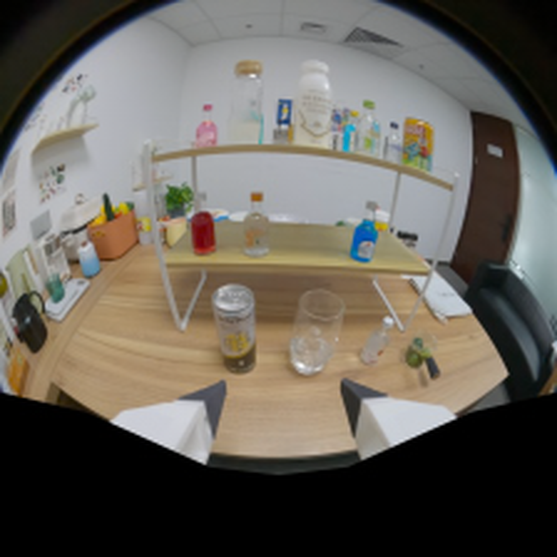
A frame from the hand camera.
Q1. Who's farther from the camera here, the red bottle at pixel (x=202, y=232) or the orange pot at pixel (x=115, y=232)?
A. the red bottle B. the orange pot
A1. B

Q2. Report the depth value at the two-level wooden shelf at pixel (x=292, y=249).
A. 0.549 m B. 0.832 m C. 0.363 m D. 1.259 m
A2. C

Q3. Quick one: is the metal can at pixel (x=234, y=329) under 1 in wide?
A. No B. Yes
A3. A

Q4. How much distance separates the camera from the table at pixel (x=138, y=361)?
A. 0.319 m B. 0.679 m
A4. A

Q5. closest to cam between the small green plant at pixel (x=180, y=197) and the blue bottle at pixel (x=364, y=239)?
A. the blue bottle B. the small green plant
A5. A

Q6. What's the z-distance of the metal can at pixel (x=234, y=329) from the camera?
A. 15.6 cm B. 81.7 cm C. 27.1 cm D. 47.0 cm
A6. C

